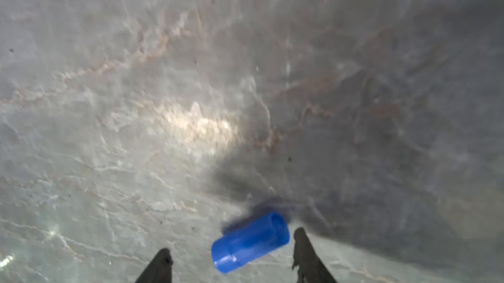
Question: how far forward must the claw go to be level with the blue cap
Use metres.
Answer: 0.010 m

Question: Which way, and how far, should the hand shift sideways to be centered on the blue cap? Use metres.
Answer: Right 0.005 m

